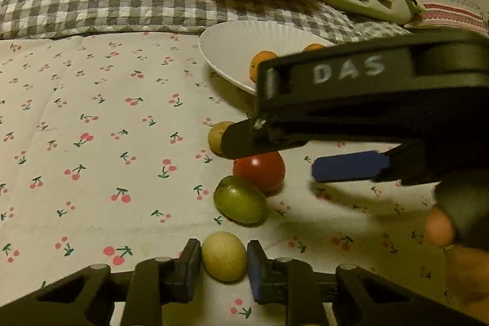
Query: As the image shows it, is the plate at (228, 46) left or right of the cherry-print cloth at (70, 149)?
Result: right
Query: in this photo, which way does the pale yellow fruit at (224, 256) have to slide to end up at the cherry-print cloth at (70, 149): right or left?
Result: left
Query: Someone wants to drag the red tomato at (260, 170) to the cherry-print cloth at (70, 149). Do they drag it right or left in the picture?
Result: left
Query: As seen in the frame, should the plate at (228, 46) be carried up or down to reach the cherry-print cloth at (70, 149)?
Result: down
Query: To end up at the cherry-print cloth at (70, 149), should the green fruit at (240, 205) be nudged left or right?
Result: left
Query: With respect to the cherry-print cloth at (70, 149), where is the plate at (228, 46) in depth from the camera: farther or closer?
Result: farther
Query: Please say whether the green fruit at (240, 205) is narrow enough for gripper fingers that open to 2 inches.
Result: yes
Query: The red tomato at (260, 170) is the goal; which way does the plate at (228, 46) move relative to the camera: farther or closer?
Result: closer
